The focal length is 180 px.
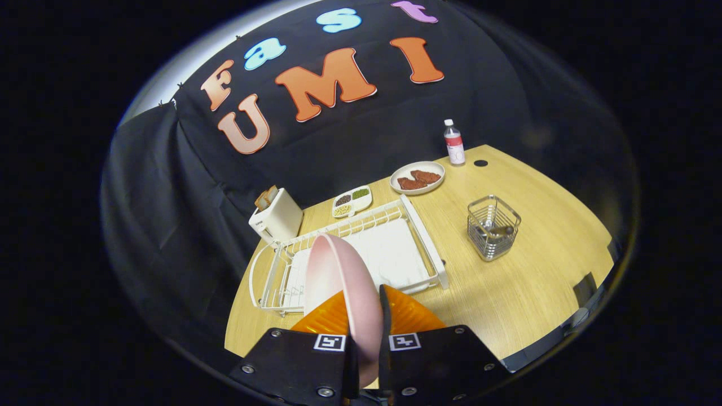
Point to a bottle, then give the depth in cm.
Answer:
[453, 142], 53.5 cm

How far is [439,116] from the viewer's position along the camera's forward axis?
2.041 ft

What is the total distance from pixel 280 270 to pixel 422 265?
15.56 inches

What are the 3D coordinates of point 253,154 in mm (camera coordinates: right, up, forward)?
(-536, 304, 718)

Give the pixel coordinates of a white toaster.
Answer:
(276, 217)

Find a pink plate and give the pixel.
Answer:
(338,282)

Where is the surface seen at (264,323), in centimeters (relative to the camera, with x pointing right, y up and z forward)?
(-26.7, -33.7, 33.5)

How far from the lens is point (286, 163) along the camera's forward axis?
0.76m

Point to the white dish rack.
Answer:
(420, 237)

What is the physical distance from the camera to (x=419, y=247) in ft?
1.29

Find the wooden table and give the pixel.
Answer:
(524,287)

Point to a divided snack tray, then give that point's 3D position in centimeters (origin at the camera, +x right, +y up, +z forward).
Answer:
(351, 202), at (-5.6, 3.4, 66.9)

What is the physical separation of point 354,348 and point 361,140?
29.63 inches

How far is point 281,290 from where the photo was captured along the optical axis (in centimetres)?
40.2

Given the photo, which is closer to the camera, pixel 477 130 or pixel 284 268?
pixel 284 268

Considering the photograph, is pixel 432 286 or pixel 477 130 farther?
pixel 477 130

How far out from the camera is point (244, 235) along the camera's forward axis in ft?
2.76

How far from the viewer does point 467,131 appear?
0.65 metres

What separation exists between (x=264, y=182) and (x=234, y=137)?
0.32 m

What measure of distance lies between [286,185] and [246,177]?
23.8cm

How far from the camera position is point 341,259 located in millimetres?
116

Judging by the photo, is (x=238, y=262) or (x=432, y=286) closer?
(x=432, y=286)

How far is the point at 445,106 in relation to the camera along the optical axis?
589mm
